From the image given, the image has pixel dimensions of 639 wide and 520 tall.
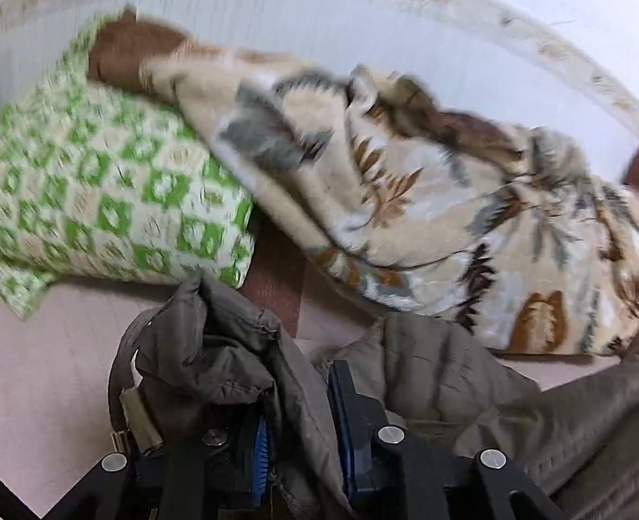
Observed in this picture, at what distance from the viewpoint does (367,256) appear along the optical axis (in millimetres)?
380

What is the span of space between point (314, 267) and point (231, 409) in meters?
0.335

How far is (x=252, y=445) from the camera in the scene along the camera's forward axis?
0.240 ft

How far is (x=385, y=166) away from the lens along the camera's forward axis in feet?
1.419

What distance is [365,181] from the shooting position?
15.15 inches

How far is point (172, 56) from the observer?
341mm

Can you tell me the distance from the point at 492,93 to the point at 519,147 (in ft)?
0.604

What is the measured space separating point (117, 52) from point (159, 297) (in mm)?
364

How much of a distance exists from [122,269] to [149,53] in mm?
297

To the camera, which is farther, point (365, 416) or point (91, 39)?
point (91, 39)

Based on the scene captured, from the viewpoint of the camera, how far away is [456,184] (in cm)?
43.8

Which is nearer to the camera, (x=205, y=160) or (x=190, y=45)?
(x=205, y=160)

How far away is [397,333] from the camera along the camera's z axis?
0.947 ft

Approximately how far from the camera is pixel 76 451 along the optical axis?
22.2cm

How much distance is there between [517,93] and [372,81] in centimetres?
35.5

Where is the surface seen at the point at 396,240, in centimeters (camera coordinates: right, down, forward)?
(9.2, -2.4, 39.8)

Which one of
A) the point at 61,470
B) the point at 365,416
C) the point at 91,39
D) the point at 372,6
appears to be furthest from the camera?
the point at 372,6

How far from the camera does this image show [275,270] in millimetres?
426

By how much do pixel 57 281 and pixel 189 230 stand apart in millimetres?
276

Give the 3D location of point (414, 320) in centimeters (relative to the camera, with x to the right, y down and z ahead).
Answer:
(8.9, 5.5, 30.2)

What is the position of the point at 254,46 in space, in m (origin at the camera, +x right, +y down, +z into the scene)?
(-0.114, -0.397, 0.522)

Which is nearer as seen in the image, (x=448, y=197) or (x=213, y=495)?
(x=213, y=495)

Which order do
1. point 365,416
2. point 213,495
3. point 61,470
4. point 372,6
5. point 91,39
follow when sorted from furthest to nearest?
point 372,6, point 91,39, point 61,470, point 365,416, point 213,495
